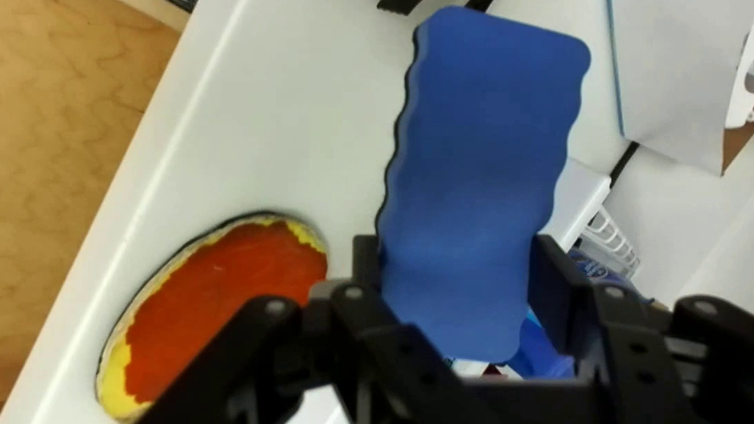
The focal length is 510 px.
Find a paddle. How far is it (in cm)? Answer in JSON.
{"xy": [208, 298], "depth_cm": 31.1}
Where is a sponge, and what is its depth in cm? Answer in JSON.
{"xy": [484, 145], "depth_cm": 15.5}
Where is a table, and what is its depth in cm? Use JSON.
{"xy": [305, 139], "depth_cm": 31.5}
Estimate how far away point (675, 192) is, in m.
0.676
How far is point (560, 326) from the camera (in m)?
0.137
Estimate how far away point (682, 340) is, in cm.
11.4
